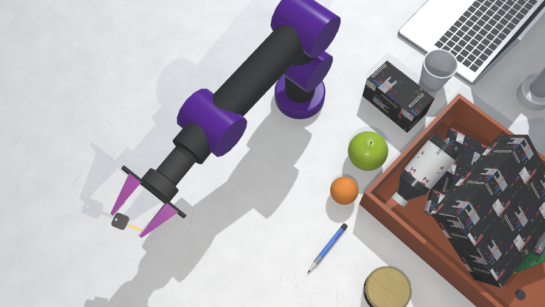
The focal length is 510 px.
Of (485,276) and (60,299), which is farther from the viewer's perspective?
(60,299)

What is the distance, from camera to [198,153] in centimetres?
86.3

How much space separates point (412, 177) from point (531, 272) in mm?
302

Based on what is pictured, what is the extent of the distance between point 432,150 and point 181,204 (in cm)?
50.9

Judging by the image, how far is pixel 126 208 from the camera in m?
1.05

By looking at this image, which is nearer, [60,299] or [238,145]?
[60,299]

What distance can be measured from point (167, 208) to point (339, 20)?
0.44 metres

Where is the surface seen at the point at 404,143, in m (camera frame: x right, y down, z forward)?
(0.285, -0.022, 1.093)

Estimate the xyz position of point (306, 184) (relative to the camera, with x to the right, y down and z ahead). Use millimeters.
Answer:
(72, 64, 1063)

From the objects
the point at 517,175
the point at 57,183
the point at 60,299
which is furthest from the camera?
the point at 57,183

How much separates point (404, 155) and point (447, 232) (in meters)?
0.18

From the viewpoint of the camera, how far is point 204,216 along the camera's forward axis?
104.2 cm

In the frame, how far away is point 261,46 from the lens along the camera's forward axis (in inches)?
34.94

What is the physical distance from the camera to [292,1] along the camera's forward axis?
0.88m

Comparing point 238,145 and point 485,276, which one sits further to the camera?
point 238,145

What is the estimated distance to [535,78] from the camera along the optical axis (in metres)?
1.07

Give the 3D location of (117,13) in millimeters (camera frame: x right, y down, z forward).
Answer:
(-381, -342, 1247)

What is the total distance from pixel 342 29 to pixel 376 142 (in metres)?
0.34

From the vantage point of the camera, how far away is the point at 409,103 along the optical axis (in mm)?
1047

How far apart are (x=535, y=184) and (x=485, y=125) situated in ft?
0.57

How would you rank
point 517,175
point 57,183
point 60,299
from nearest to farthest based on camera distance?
point 517,175 → point 60,299 → point 57,183

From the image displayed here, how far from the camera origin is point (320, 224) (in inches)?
40.52

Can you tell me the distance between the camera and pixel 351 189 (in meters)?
1.00
